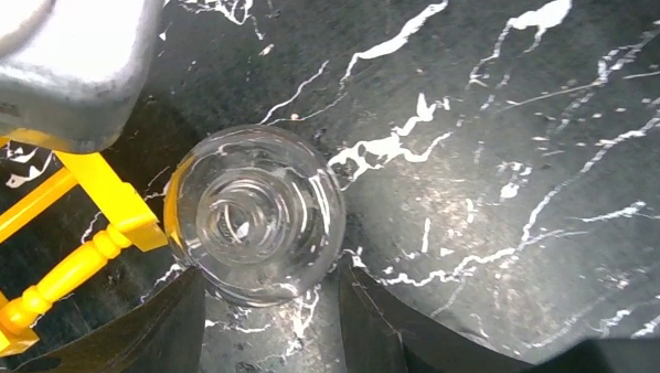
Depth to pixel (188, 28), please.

Approx. 9.8 inches

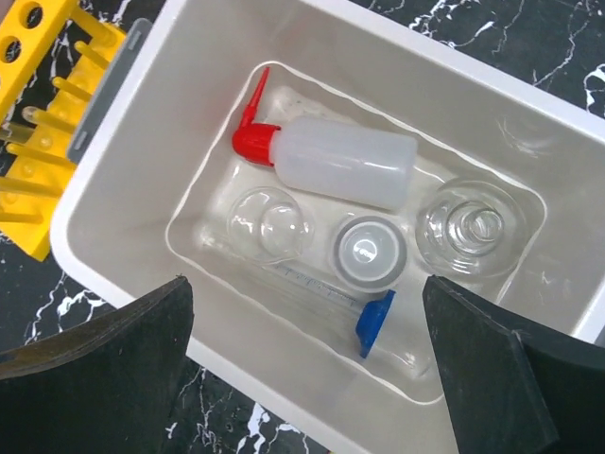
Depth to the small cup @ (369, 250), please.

Approx. 13.7 inches

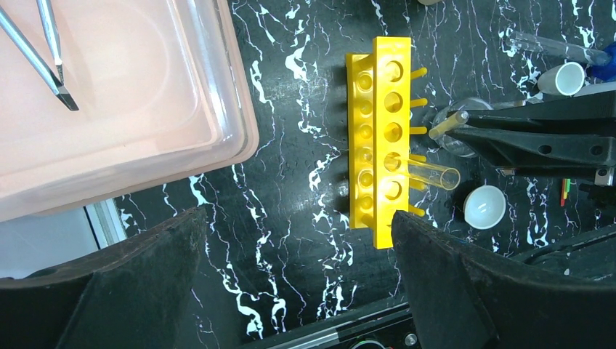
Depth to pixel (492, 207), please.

Approx. 18.0 inches

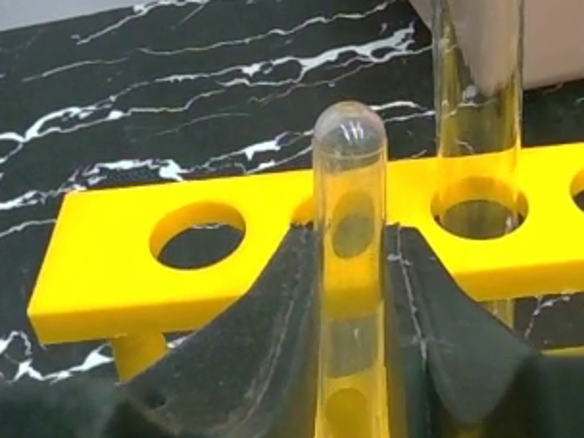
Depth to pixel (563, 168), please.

Approx. 7.5 inches

